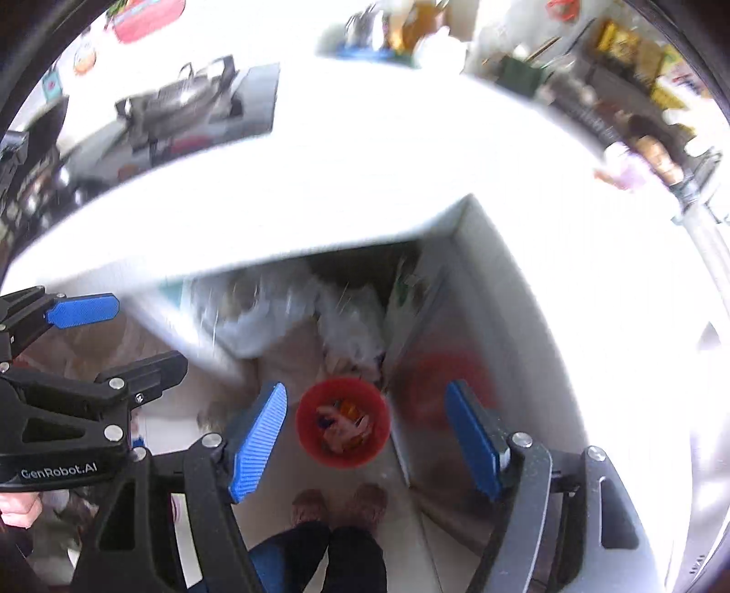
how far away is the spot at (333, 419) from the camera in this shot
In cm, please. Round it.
72 centimeters
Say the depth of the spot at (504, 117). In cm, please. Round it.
25 centimeters
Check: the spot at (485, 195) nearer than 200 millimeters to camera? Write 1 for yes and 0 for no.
1
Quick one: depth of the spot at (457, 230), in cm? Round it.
21 centimeters
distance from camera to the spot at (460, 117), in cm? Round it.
22 centimeters
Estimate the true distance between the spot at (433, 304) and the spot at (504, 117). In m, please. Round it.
0.26 meters
